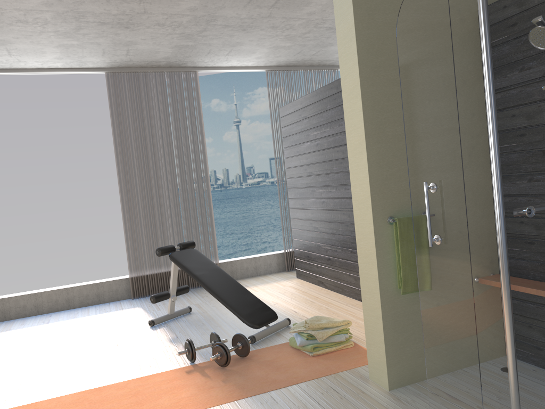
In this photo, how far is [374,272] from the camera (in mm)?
2654

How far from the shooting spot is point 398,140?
267 centimetres

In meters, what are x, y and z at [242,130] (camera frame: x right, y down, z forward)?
(-2.27, -5.59, 35.55)

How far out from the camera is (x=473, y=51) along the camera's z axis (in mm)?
1857

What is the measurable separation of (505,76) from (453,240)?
707mm

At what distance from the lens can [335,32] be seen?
509 cm

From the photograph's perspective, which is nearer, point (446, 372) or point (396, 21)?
point (446, 372)

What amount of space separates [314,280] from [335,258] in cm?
65

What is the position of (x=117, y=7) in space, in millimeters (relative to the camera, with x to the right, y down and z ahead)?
(-1254, -1590, 3816)

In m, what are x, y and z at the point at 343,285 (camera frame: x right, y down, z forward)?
(0.73, 0.83, 4.86)

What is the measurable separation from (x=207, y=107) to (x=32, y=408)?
112 ft

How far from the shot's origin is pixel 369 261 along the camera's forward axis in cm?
269

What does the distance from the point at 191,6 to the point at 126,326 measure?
9.81 feet

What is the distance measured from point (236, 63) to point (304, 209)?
2.05 metres

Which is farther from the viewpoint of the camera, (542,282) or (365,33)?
(365,33)

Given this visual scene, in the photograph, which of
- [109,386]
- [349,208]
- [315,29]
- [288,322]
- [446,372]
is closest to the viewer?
[446,372]

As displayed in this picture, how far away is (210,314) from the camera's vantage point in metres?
4.67

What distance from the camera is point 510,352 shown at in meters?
1.86

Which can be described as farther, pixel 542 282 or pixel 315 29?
pixel 315 29

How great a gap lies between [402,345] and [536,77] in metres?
1.57

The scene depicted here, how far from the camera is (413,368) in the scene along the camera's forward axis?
2.71 m

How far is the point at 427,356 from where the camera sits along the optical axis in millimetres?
2340

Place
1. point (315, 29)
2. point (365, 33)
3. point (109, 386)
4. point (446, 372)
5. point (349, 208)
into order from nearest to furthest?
point (446, 372), point (365, 33), point (109, 386), point (349, 208), point (315, 29)
